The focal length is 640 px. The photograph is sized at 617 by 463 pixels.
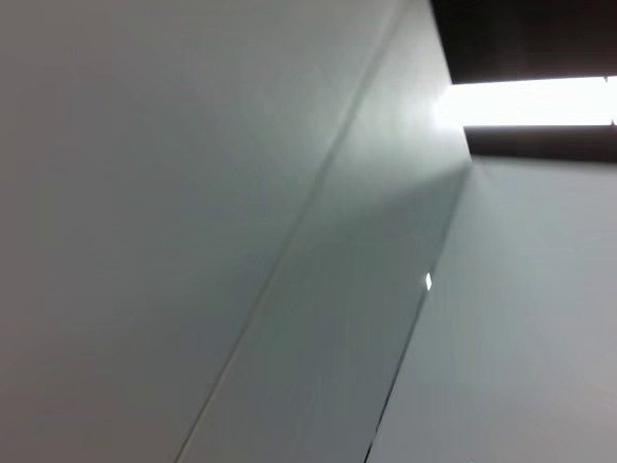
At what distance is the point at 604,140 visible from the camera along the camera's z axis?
2.39 m

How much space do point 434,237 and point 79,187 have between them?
745mm

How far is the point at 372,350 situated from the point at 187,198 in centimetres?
45.9

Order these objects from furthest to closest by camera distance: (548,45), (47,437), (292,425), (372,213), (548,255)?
(548,45) > (548,255) > (372,213) > (292,425) > (47,437)

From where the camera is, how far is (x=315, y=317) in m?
0.78

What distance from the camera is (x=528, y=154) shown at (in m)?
2.70

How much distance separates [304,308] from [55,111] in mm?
391

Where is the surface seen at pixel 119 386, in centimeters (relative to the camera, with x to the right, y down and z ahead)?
(-15.1, 12.5, 51.7)

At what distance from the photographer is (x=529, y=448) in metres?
0.87

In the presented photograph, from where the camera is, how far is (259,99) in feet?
2.12

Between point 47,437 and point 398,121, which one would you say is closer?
point 47,437

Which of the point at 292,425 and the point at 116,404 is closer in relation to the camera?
the point at 116,404

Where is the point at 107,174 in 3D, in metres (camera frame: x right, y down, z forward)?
(-0.152, -0.044, 0.488)

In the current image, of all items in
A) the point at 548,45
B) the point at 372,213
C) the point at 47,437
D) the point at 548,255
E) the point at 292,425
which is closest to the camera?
the point at 47,437

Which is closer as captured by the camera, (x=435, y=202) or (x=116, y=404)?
(x=116, y=404)

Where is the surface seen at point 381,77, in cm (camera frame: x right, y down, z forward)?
(10.0, -21.2, 88.3)

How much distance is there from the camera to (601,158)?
2.46 metres

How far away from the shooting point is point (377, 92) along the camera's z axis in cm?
87.6

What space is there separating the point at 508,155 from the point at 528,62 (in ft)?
1.50

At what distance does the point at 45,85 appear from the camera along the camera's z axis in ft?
1.44

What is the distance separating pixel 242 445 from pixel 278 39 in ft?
1.39

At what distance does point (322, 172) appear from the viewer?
0.76 m

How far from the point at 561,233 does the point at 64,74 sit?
856 mm
